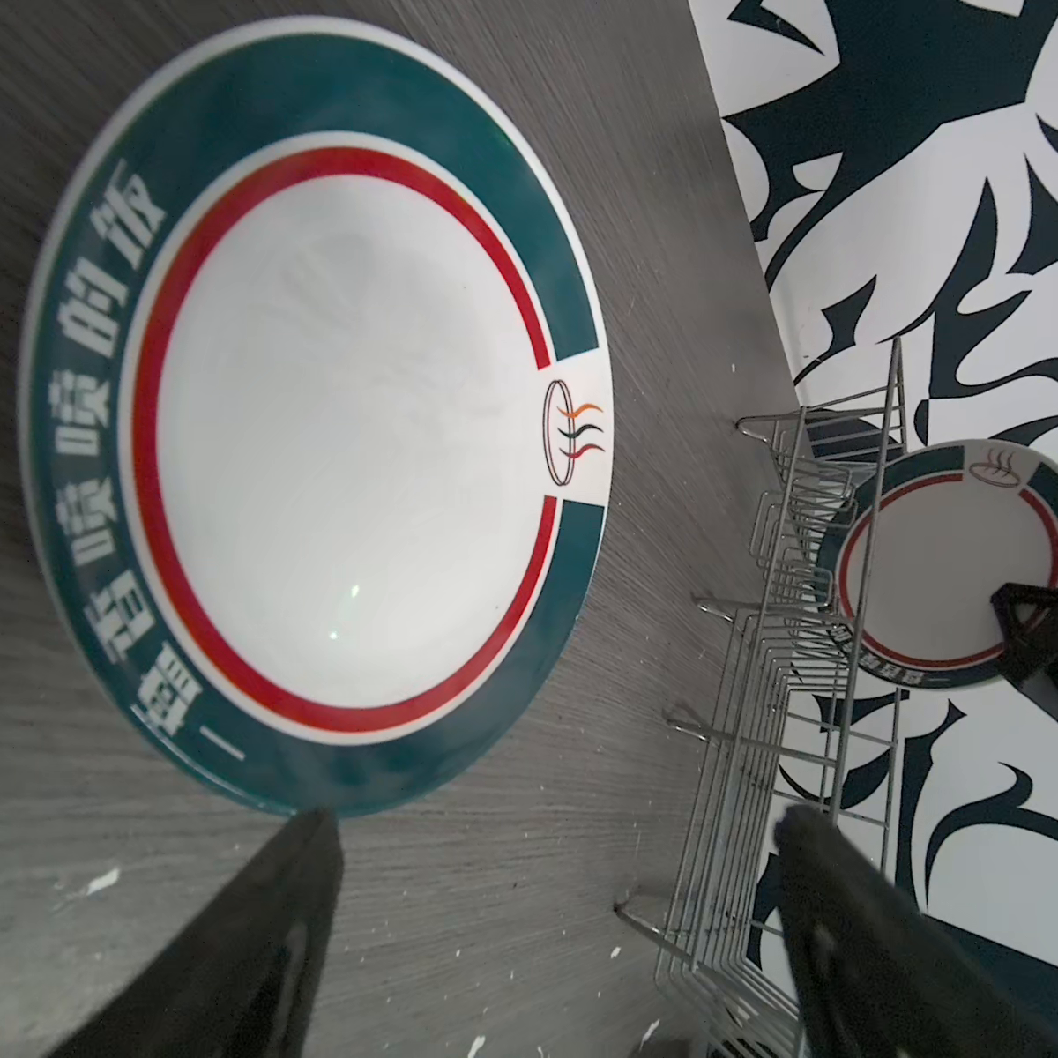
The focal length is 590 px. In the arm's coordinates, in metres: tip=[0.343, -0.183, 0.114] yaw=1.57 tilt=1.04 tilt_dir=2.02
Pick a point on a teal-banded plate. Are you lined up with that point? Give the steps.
Teal-banded plate: pixel (314, 387)
Going straight down, the gripper lands at: (239, 718)
Error right in the image ≈ 0.029 m
Error up in the image ≈ 0.076 m
Image right, in the arm's axes = (cos(yaw), sin(yaw)) = (cos(1.57), sin(1.57)) = (0.001, 1.000)
Image up, in the arm's axes = (-sin(yaw), cos(yaw)) = (-1.000, 0.001)
Move = error right × image right + error up × image up = 0.029 × (0.001, 1.000) + 0.076 × (-1.000, 0.001) = (-0.076, 0.029) m
Target = tip + move = (0.343, -0.183) + (-0.076, 0.029) = (0.267, -0.154) m
Distance to move = √((-0.076)² + 0.029²) = 0.081 m
Lined up (within 0.02 m)? 0.081 ≥ 0.02, so no
